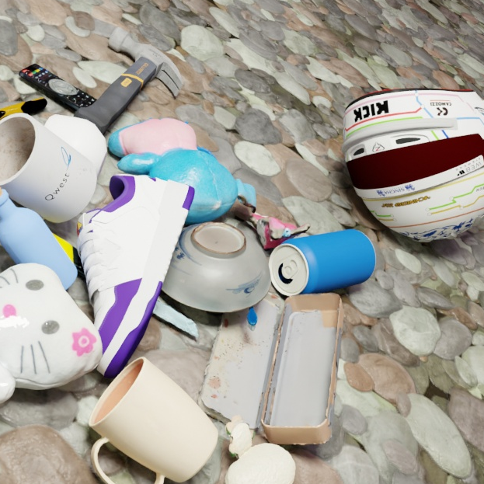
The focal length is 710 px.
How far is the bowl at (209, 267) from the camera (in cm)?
85.9
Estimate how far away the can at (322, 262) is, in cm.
96.9
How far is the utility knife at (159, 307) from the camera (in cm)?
80.9
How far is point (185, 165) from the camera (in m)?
0.903
